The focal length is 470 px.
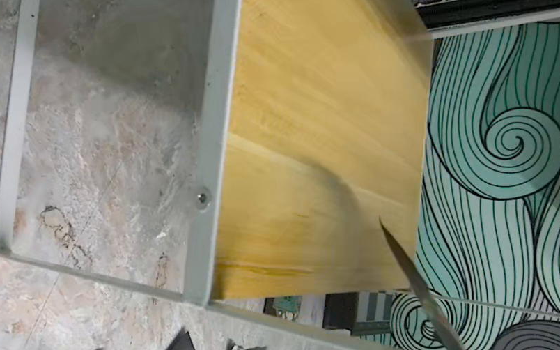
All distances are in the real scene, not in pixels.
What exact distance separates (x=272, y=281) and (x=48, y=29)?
0.207 meters

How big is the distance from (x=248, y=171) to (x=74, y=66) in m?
0.180

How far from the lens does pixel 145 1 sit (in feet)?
1.166

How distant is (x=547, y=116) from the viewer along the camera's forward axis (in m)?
0.853

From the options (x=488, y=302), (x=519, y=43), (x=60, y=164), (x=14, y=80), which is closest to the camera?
(x=14, y=80)

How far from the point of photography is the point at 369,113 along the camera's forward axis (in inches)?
12.09

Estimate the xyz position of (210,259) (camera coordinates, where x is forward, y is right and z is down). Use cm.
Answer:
(16.5, -2.6, 2.8)

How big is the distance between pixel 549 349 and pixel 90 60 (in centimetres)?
77.8

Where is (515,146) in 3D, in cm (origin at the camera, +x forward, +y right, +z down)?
(86.3, 36.0, -3.9)

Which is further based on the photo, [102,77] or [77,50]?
[102,77]

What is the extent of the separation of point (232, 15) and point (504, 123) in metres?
0.790

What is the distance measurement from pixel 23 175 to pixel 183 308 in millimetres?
195

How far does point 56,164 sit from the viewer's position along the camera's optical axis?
0.933ft

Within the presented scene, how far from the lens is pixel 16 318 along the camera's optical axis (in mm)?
258

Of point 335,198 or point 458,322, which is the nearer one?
point 335,198

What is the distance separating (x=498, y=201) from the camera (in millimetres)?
857

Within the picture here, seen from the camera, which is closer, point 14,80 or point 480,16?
point 14,80

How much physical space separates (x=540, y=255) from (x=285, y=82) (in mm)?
736

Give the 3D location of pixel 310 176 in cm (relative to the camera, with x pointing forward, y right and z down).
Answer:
(23.4, 1.2, 0.1)

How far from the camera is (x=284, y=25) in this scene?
208 millimetres

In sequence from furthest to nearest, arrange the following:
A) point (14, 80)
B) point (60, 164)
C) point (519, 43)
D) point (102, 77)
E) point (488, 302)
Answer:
point (519, 43) > point (488, 302) > point (102, 77) > point (60, 164) > point (14, 80)

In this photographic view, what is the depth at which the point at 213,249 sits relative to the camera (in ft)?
0.544

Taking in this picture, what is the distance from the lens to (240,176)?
0.181 metres
